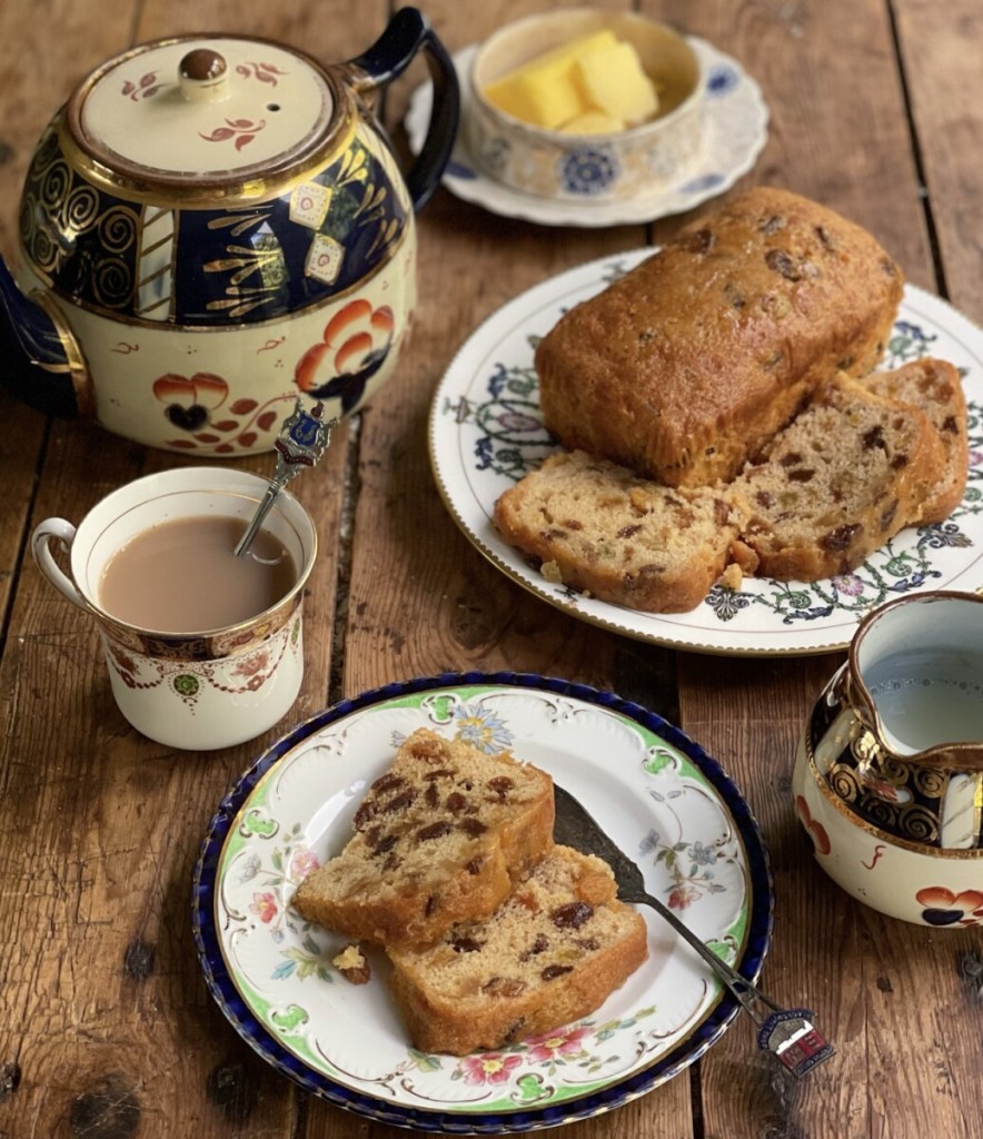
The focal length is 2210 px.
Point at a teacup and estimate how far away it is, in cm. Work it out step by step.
Position in the image: (204, 656)
Opposite edges: (133, 483), (245, 741)
Apparent span = √((245 - 133)² + (741 - 483)²) = 281 px
Actual span ≈ 9.4 cm
Distance = focal length · actual span / apparent span = 2210 · 9.4 / 281 = 73.9 cm
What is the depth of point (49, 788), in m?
0.75
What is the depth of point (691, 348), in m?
0.82
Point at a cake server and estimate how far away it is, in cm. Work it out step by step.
Position in the image: (754, 1002)
Opposite edges: (554, 795), (817, 1063)
Apparent span = √((817 - 554)² + (1063 - 795)²) = 375 px
Actual span ≈ 11.6 cm
Distance = focal length · actual span / apparent span = 2210 · 11.6 / 375 = 68.4 cm
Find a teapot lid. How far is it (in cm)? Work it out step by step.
Position in the image: (204, 110)
Opposite edges: (67, 117), (336, 104)
Apparent span = √((336 - 67)² + (117 - 104)²) = 269 px
Actual span ≈ 9.6 cm
Distance = focal length · actual span / apparent span = 2210 · 9.6 / 269 = 78.9 cm
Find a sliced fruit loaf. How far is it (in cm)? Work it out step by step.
Position in the image: (523, 961)
Opposite edges: (407, 1026), (627, 907)
Apparent span = √((627 - 407)² + (1026 - 907)²) = 250 px
Actual span ≈ 7.7 cm
Distance = focal length · actual span / apparent span = 2210 · 7.7 / 250 = 68.1 cm
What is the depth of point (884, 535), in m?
0.81
